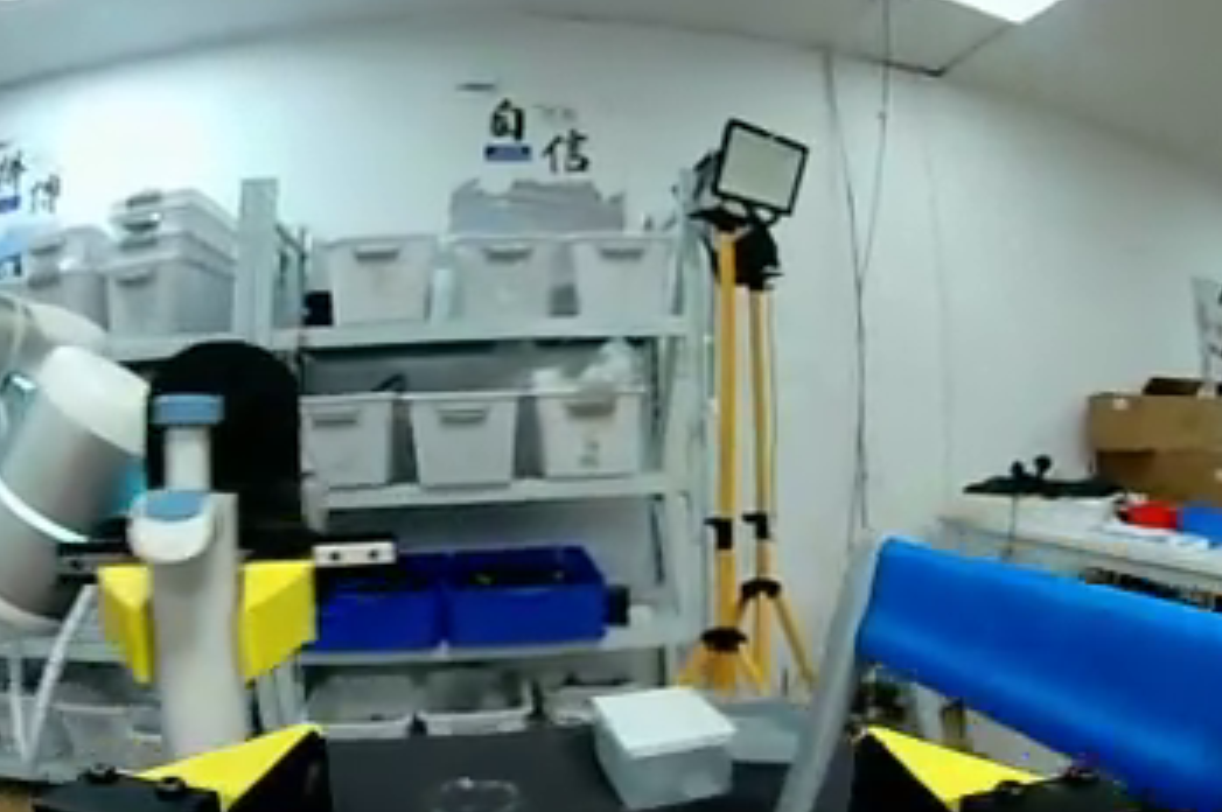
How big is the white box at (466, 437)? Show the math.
Actual size ≈ 25.1 cm
Endpoints: (414, 437), (516, 437)
Apparent size = 516 - 414 = 102 px
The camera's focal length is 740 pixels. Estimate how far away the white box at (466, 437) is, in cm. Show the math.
Depth = focal length × actual size / apparent size = 740 × 25.1 / 102 = 182.1 cm
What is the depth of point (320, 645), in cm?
177.7
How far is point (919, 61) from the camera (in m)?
2.577
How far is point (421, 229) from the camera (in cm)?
232.7
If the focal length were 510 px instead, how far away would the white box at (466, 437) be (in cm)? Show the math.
Depth = focal length × actual size / apparent size = 510 × 25.1 / 102 = 125.5 cm
